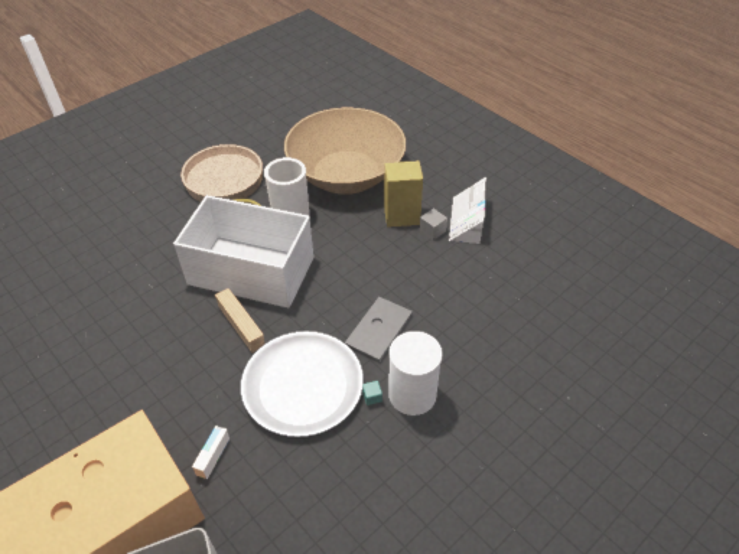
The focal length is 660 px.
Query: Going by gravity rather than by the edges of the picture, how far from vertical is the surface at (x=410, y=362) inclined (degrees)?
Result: 90 deg
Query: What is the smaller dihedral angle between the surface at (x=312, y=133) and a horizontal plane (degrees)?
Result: 57 deg
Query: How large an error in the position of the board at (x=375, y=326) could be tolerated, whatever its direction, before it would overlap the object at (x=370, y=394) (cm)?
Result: 4 cm
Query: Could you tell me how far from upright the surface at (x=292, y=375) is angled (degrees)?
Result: 90 deg
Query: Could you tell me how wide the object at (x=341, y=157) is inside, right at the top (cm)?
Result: 18 cm
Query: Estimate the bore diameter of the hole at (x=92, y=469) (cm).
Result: 2 cm
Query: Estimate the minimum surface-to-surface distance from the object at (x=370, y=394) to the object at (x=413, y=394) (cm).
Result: 1 cm
